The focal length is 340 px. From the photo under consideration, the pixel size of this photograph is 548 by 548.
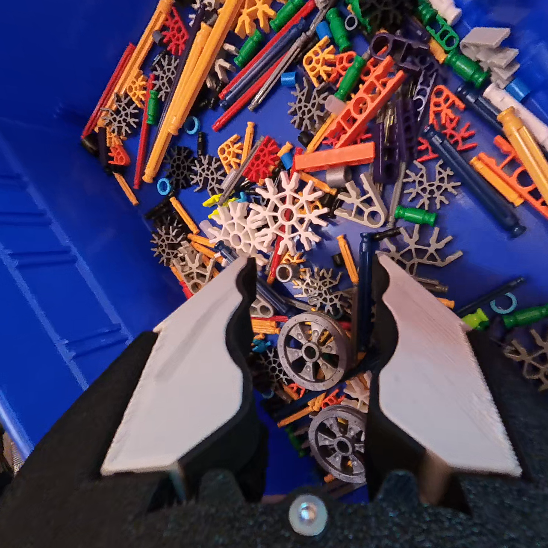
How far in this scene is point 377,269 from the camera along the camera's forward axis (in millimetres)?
120

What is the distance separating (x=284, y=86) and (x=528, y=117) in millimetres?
107

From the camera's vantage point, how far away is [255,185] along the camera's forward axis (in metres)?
0.18

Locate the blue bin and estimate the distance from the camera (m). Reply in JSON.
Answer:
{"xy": [16, 195], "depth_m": 0.183}

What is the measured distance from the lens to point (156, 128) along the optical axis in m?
0.21

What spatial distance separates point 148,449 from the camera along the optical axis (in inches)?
2.57

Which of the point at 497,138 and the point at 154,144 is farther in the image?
the point at 154,144

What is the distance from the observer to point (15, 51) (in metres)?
0.18

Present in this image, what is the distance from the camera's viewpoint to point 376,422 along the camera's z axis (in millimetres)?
67

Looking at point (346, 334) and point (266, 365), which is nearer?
point (346, 334)

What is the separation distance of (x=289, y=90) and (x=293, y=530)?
0.17 m

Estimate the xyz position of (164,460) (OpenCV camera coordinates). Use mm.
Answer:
(-19, 34, 63)

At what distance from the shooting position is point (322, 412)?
0.537 feet

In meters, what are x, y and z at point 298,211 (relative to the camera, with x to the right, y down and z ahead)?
(0.013, -0.028, 0.161)

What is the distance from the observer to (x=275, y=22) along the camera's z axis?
0.16m

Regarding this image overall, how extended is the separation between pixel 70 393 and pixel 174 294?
74mm

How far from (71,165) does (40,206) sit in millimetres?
42

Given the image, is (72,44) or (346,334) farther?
(72,44)
